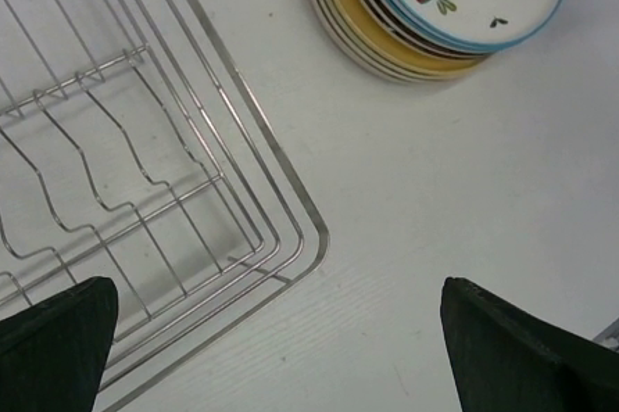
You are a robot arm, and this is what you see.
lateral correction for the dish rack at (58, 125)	161 mm left
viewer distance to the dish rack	377 mm
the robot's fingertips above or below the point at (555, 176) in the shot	below
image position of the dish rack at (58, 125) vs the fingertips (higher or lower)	higher
